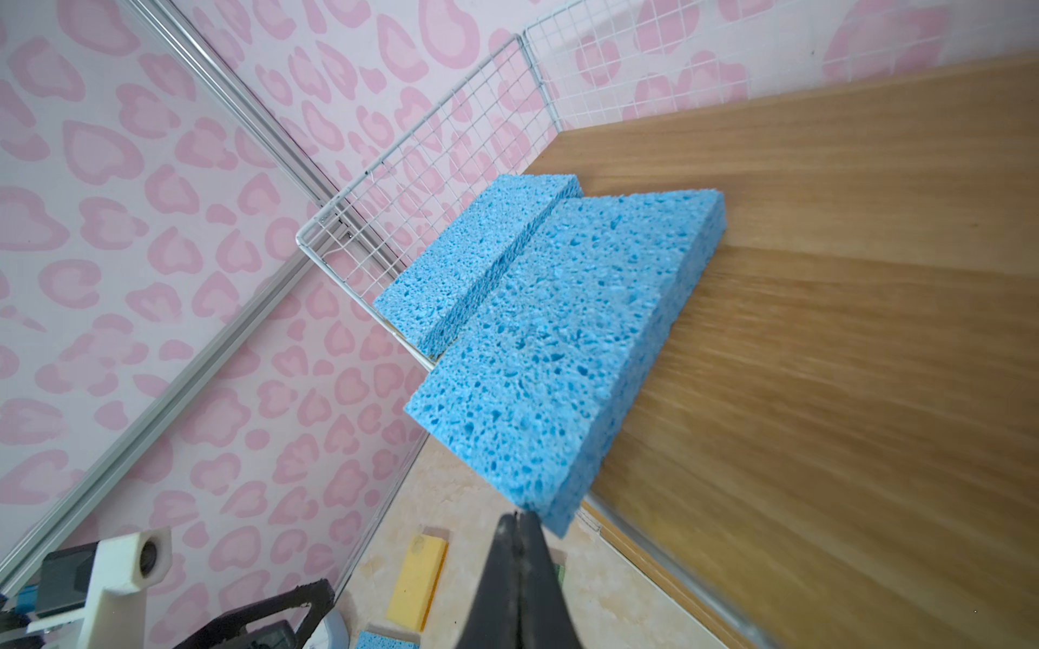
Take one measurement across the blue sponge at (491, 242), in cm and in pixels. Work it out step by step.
Physical size ≈ 12.1 cm
Edges: (402, 333), (558, 175)
Apparent size = √((558 - 402)² + (333 - 175)²) = 222 px
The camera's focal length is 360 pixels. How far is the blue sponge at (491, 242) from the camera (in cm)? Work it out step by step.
Depth = focal length × physical size / apparent size = 360 × 12.1 / 222 = 19.6 cm
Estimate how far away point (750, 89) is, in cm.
28.5
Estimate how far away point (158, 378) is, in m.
0.530
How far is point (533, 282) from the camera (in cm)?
15.4
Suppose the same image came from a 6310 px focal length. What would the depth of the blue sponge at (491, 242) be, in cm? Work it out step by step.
Depth = focal length × physical size / apparent size = 6310 × 12.1 / 222 = 343.9 cm
